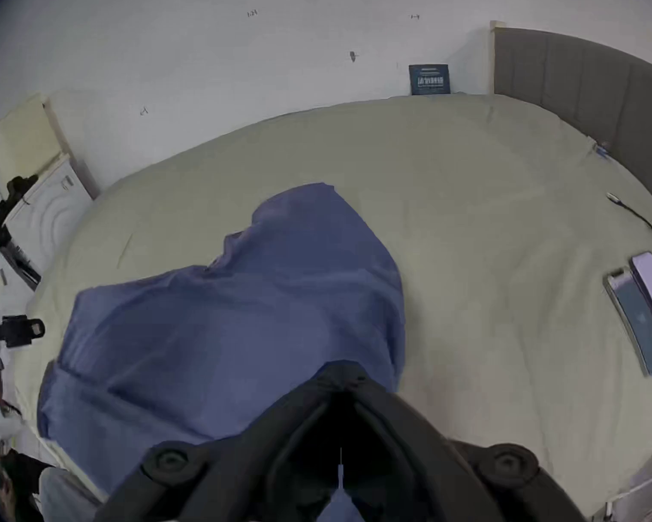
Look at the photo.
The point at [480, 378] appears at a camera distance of 163mm.
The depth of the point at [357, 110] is 696mm.
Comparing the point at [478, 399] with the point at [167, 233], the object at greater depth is the point at [167, 233].
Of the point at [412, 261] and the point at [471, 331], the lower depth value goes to the point at [471, 331].
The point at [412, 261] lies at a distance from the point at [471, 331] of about 99mm.
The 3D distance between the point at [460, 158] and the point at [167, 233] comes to 560mm.
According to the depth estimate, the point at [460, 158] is 361mm from the camera.
